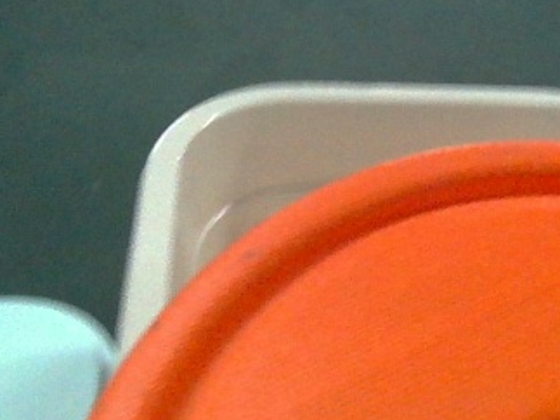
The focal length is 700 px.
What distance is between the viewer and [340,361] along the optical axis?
0.276 feet

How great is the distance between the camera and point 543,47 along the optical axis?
2.340 feet

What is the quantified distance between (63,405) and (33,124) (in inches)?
10.72

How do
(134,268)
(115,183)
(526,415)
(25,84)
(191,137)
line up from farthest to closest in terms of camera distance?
(25,84) → (115,183) → (191,137) → (134,268) → (526,415)

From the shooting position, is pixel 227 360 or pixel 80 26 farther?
pixel 80 26

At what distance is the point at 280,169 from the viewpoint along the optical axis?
31.6 cm

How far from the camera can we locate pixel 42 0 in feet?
2.355

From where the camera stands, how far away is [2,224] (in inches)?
18.46

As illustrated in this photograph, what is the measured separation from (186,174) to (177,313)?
18.6cm

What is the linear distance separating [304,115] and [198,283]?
0.219 meters

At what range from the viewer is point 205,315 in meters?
0.090

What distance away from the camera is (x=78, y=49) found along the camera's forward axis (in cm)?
64.9

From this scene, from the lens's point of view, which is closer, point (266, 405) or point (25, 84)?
point (266, 405)

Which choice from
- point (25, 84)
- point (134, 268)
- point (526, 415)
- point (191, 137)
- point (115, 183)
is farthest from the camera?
point (25, 84)

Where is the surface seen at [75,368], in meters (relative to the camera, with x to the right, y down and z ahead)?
(-0.100, 0.079, 0.364)

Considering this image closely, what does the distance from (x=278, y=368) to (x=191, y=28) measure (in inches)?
25.38

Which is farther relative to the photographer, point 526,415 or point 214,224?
point 214,224

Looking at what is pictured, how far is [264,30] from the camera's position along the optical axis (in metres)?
0.701

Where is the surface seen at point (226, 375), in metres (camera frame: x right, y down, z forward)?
(-0.006, 0.020, 0.085)

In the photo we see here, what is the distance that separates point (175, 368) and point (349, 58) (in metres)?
0.609

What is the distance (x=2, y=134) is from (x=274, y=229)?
491 millimetres

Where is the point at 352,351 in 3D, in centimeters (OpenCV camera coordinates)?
(0.9, 1.7, 8.5)

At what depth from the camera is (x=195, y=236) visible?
0.290 metres
